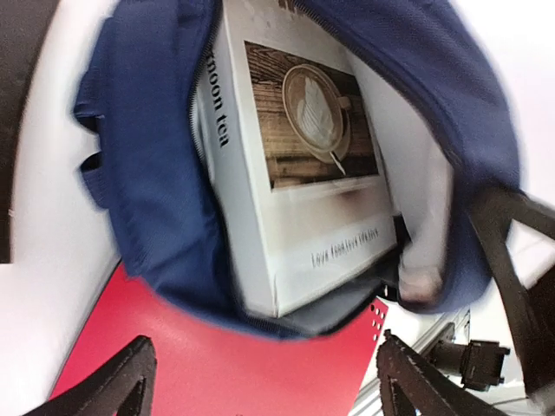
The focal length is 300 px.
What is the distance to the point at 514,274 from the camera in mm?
93

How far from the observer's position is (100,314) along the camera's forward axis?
17.0 cm

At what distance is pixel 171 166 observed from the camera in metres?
0.146

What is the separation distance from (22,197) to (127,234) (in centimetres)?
9.7

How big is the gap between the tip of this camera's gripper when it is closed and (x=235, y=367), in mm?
154

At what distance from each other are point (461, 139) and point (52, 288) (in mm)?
254

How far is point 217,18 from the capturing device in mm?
140

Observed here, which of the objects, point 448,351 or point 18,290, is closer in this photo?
point 18,290

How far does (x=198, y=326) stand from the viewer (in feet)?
0.682

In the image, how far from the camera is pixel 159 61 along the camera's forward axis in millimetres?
138

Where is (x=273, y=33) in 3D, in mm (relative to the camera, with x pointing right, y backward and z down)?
(2, -157, -101)

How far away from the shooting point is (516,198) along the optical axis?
94mm

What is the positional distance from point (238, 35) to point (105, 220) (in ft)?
0.491

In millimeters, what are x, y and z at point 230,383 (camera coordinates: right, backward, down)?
(-33, -214, 151)

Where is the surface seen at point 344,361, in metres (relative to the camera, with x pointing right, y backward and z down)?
(0.083, -0.289, 0.177)

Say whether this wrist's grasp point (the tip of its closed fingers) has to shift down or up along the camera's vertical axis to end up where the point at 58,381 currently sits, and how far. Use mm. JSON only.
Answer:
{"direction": "down", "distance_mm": 74}

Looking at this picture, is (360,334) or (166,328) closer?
(166,328)

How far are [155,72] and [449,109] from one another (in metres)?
0.147

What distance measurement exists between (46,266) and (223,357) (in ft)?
0.497

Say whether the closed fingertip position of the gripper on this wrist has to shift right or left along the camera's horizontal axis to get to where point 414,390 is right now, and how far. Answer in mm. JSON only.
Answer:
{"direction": "right", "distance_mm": 41}

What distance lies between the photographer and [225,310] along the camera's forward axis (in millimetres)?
167

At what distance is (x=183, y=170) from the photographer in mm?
148

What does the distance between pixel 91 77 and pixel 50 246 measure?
4.49 inches

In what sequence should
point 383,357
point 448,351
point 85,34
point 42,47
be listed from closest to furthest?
point 383,357 < point 42,47 < point 85,34 < point 448,351

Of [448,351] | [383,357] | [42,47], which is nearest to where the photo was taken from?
[383,357]

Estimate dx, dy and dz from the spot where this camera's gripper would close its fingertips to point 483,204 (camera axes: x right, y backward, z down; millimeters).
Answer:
(92, -11, -51)

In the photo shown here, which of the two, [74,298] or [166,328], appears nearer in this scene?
[74,298]
